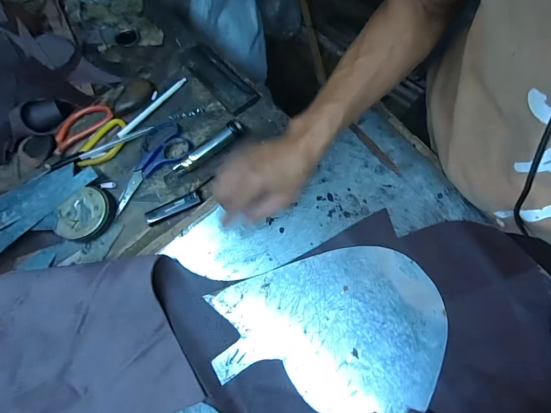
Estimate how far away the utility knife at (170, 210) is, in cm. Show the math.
Opposite edges: (146, 221), (202, 195)
Physical span across the line of sight ≈ 9.1 cm
Span in the image = √((202 − 146)² + (221 − 195)²) = 62 px
Focal length ≈ 310 px
Depth = focal length × physical span ÷ span in the image = 310 × 9.1 ÷ 62 = 45.5 cm
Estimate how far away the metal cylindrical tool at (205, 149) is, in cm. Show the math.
Opposite edges: (166, 183), (241, 123)
Physical span across the line of sight ≈ 14.8 cm
Span in the image = √((241 − 166)² + (183 − 123)²) = 96 px
Depth = focal length × physical span ÷ span in the image = 310 × 14.8 ÷ 96 = 47.8 cm
